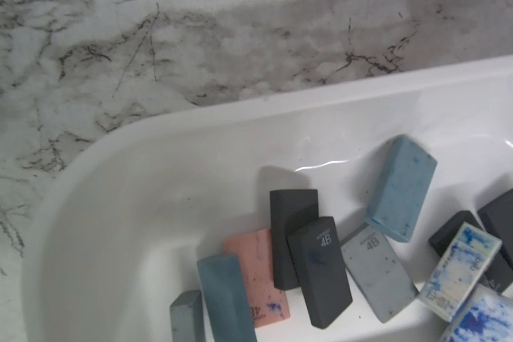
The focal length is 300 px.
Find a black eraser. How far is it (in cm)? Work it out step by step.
Pixel: (314, 243)
Opposite edges: (308, 223), (334, 319)
Apparent size = √((334 - 308)² + (319 - 223)²) = 99 px
Actual size ≈ 4.3 cm
Distance = focal length × actual size / apparent size = 300 × 4.3 / 99 = 13.0 cm
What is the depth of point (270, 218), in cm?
13.7
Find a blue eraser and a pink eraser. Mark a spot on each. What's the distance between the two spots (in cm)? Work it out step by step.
Blue eraser: pixel (394, 208), depth ≈ 14.1 cm
Pink eraser: pixel (249, 245), depth ≈ 14.1 cm
Gap across the image ≈ 7.0 cm
Depth gap = 14.1 - 14.1 = 0.0 cm
Distance = √(gap across the image² + depth gap²) = √(7.0² + 0.0²) = 7.0 cm
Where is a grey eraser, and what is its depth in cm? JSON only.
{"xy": [187, 309], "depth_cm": 12.7}
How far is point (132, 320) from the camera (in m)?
0.135
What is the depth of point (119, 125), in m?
0.143
